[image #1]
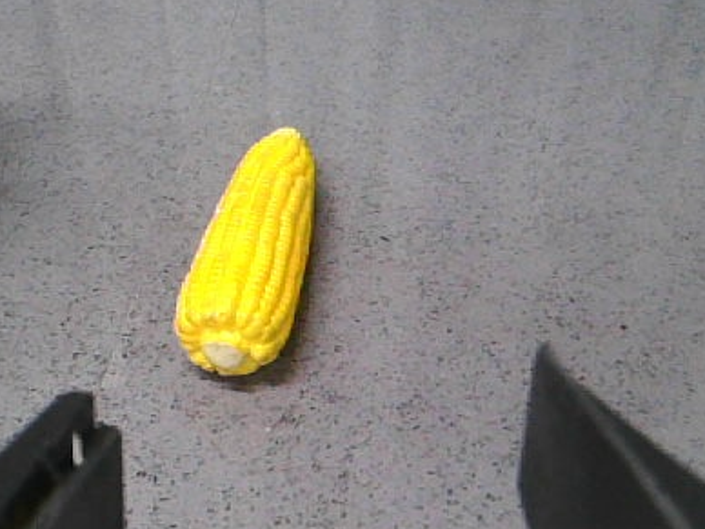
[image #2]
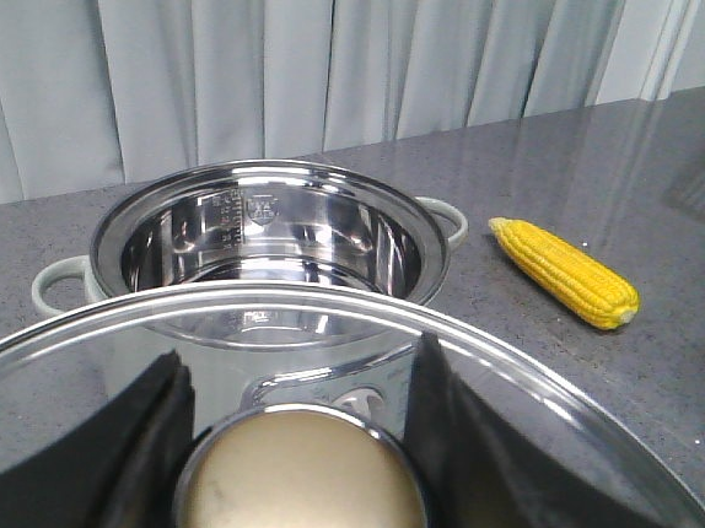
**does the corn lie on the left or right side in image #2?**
right

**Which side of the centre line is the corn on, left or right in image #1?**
left

